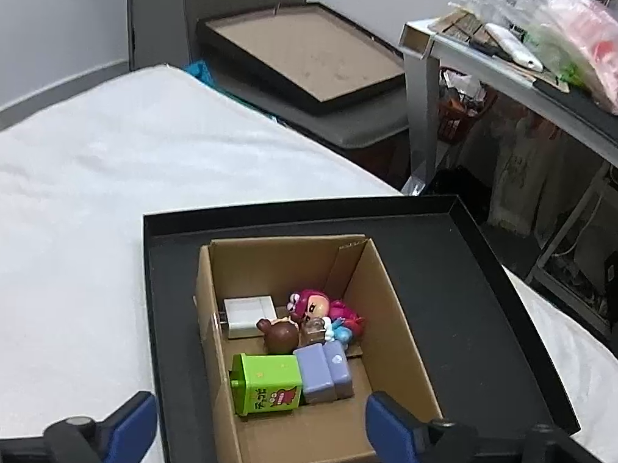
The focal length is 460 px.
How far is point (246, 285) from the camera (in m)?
0.413
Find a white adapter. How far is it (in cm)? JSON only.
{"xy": [247, 315], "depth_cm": 41.0}
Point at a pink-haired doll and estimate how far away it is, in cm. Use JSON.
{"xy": [317, 306], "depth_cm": 41.2}
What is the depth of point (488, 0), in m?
0.462
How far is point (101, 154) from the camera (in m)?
0.596
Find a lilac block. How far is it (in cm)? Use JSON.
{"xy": [323, 373], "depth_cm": 36.6}
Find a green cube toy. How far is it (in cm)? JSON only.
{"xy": [268, 384], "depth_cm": 34.7}
